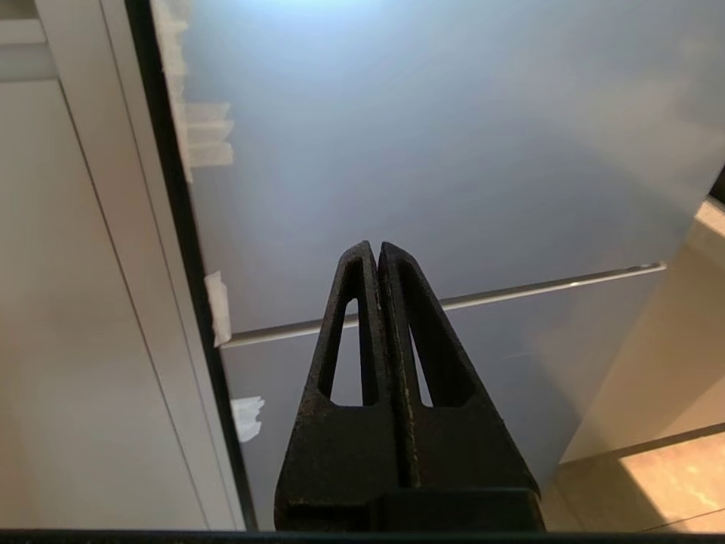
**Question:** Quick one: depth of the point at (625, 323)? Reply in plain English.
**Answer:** It's 28.7 inches away.

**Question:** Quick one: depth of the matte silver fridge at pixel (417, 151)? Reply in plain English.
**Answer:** It's 17.7 inches away.

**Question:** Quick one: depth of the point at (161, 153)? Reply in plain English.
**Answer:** It's 18.9 inches away.

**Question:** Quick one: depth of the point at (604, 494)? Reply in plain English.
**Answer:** It's 48.7 inches away.

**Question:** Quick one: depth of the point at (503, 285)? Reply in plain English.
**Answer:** It's 23.8 inches away.

